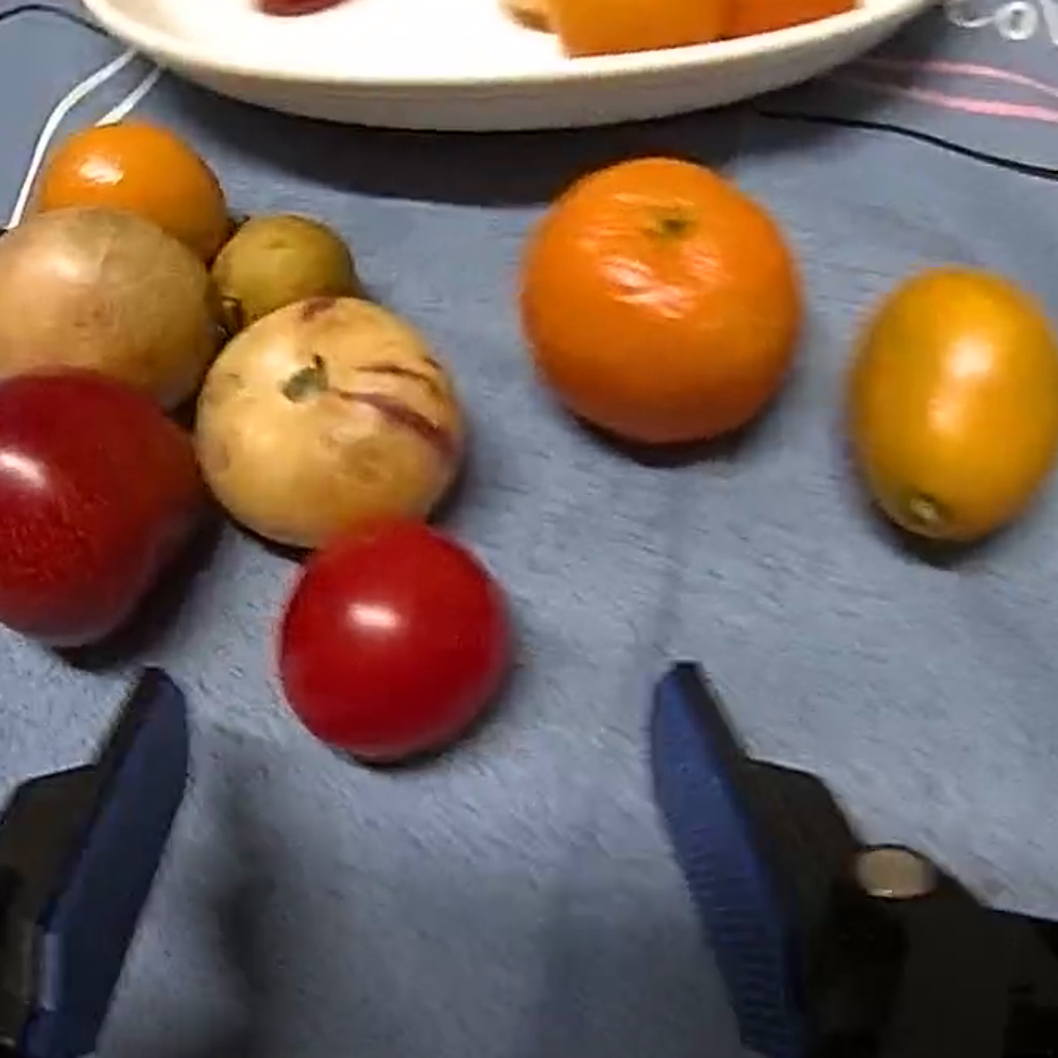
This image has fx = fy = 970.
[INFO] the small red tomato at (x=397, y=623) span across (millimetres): 29
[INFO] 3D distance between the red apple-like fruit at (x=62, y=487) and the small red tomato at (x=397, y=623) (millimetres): 49
